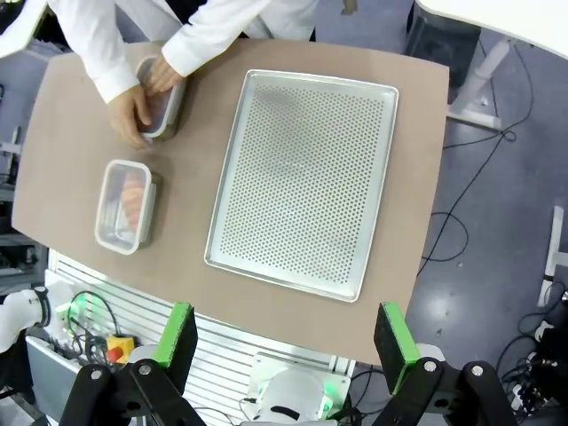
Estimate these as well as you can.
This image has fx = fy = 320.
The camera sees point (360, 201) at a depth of five hundred sixty-nine millimetres.
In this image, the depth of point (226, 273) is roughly six hundred twenty-six millimetres.
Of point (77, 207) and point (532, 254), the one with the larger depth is point (532, 254).
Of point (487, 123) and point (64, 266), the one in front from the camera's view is point (64, 266).
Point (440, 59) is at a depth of one thousand one hundred thirty-six millimetres.
